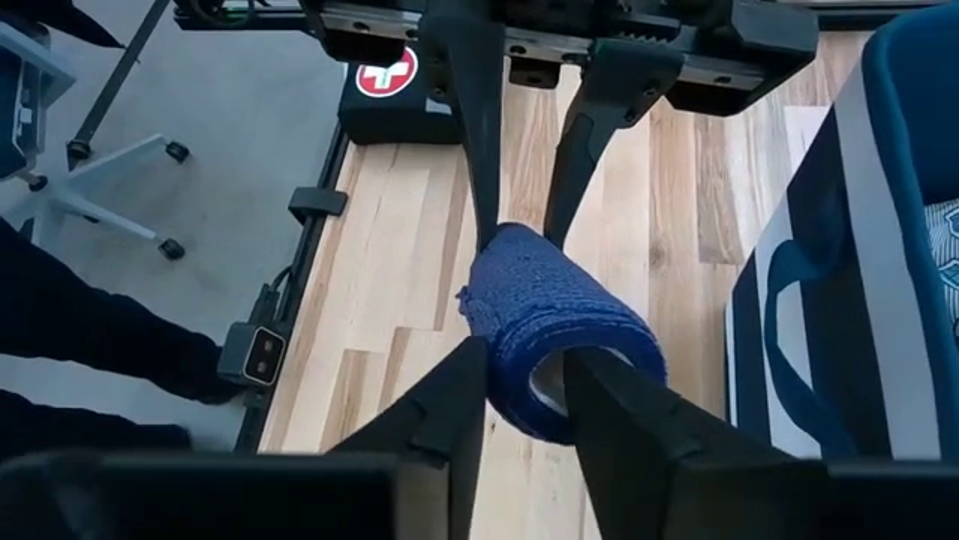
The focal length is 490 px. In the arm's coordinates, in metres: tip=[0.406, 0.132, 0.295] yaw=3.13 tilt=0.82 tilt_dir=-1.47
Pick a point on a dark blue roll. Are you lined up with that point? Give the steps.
Dark blue roll: pixel (541, 309)
Going straight down, the gripper lands at: (526, 354)
Offset right in the picture ≈ 0.004 m
Offset up in the picture ≈ 0.005 m
Picture right, in the arm's axes = (cos(yaw), sin(yaw)) = (cos(3.13), sin(3.13)) = (-1.000, 0.012)
Picture up, in the arm's axes = (-sin(yaw), cos(yaw)) = (-0.012, -1.000)
Move = offset right × picture right + offset up × picture up = 0.004 × (-1.000, 0.012) + 0.005 × (-0.012, -1.000) = (-0.004, -0.005) m
New position = tip + move = (0.406, 0.132) + (-0.004, -0.005) = (0.402, 0.127) m
Distance to move = √((-0.004)² + (-0.005)²) = 0.006 m
Lined up (within 0.02 m)? 0.006 < 0.02, so yes
